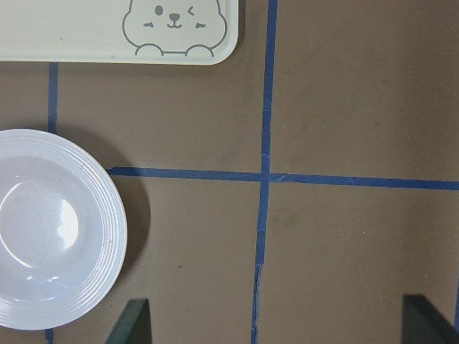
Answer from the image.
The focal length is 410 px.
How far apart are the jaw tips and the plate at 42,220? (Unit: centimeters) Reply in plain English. Around 40cm to the plate at 42,220.
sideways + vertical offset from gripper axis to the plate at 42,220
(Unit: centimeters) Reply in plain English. Shift 25cm left and 4cm down.
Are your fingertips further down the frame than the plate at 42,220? Yes.
